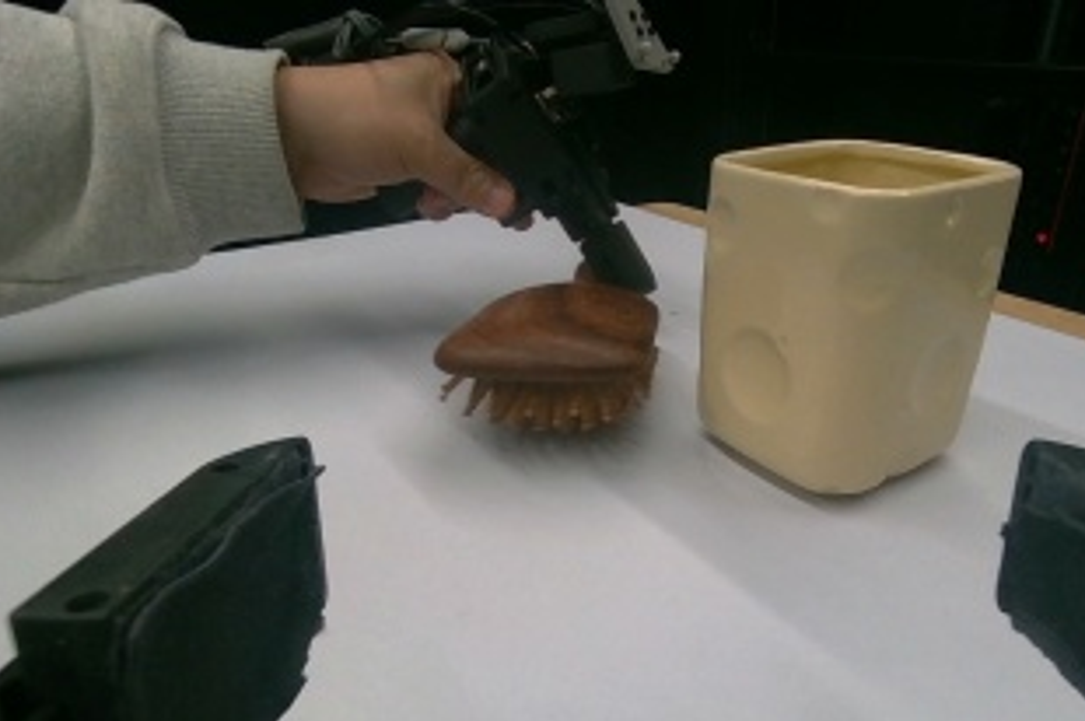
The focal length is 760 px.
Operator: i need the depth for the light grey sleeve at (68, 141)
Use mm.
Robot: Roughly 319 mm
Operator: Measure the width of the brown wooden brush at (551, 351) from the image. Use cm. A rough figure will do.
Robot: Roughly 8 cm
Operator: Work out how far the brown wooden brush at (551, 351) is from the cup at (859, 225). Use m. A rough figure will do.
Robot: Roughly 0.12 m
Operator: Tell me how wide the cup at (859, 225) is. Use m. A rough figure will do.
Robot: Roughly 0.10 m
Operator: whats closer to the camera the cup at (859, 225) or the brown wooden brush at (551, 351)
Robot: The cup
